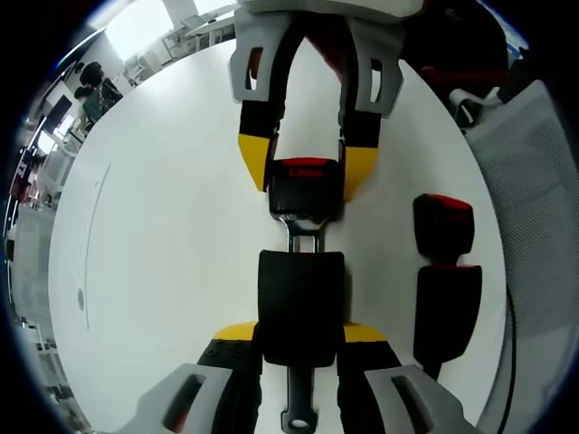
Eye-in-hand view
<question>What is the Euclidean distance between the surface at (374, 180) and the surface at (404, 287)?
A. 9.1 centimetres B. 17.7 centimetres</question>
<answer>A. 9.1 centimetres</answer>
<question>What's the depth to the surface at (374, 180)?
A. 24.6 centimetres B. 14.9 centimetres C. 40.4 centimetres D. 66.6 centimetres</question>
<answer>B. 14.9 centimetres</answer>
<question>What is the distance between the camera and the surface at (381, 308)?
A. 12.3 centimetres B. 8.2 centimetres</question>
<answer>A. 12.3 centimetres</answer>
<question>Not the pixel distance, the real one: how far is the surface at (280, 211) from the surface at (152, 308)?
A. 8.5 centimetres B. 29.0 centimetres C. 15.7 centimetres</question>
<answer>C. 15.7 centimetres</answer>
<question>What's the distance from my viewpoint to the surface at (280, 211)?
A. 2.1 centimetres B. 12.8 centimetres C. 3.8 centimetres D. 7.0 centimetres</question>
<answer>B. 12.8 centimetres</answer>
